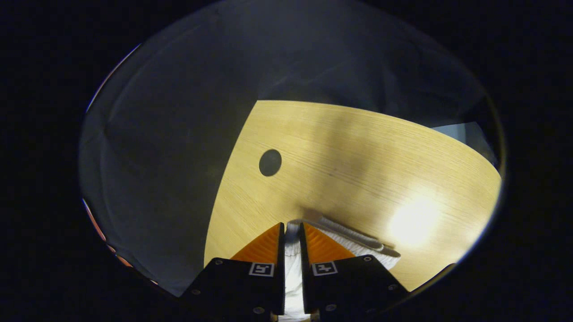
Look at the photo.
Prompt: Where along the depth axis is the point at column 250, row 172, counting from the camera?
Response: approximately 296 millimeters

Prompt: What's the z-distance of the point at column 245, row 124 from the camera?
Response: approximately 361 millimeters

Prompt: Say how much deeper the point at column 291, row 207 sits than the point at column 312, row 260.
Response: approximately 150 millimeters

